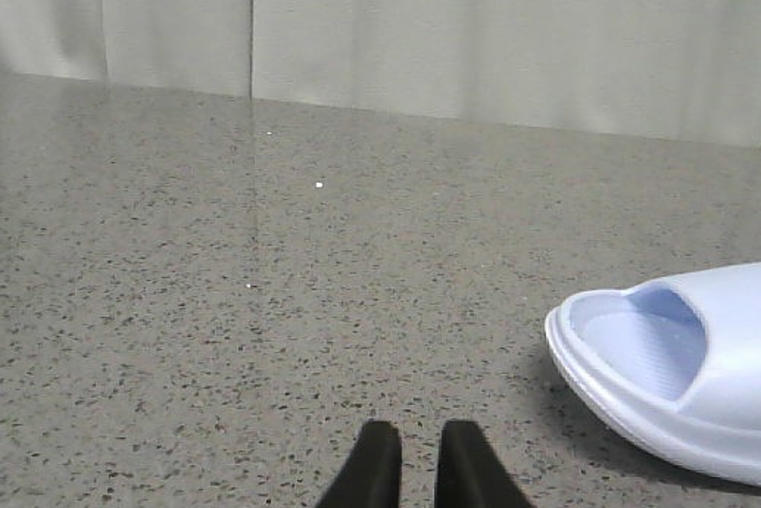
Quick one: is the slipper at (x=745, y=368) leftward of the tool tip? No.
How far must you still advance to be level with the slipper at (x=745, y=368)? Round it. 0.10 metres.
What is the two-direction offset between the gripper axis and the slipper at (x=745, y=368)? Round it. Right: 0.10 metres and down: 0.04 metres.
